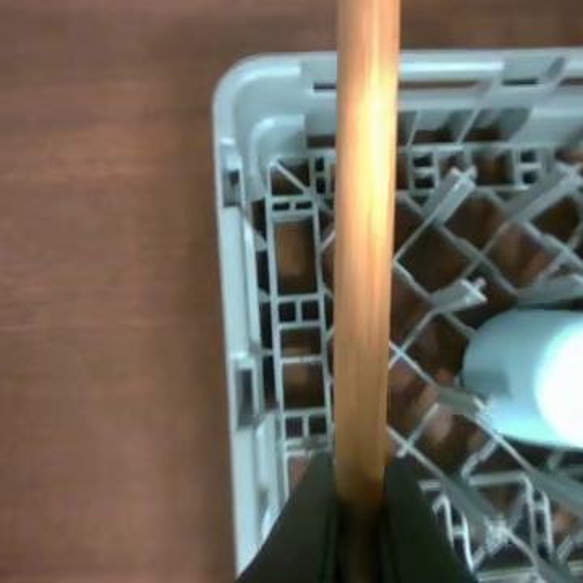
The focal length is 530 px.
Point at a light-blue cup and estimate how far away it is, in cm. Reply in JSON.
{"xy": [567, 376], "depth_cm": 22.5}
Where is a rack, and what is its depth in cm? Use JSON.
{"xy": [234, 243], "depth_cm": 23.0}
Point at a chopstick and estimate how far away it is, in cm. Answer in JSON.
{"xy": [366, 243], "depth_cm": 7.0}
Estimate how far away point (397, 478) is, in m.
0.081
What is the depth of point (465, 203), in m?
0.337
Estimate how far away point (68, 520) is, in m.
0.308
